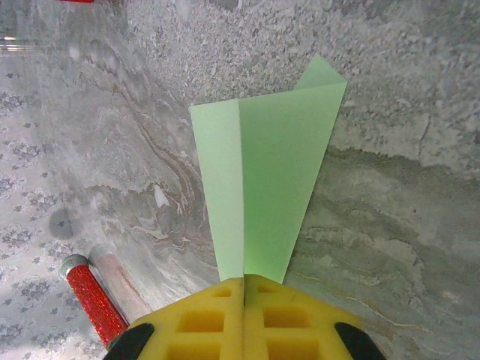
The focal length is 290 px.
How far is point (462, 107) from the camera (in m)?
0.07
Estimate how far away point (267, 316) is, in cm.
7.1
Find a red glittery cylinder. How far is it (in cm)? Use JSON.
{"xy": [106, 318], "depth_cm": 43.9}
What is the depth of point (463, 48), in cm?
6.5
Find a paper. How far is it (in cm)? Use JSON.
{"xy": [262, 144], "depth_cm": 11.1}
